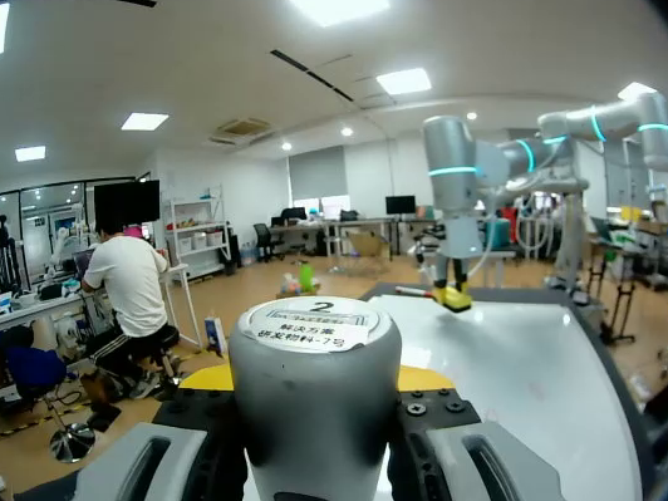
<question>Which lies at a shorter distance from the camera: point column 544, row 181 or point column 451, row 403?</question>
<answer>Looks like point column 451, row 403.</answer>
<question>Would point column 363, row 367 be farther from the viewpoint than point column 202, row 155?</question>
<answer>nope</answer>
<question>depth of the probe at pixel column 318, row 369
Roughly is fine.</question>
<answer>It's about 59 mm away.</answer>
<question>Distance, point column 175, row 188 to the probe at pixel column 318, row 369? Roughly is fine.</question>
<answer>I'd say 5170 mm.</answer>
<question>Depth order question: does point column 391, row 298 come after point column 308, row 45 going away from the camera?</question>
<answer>nope</answer>
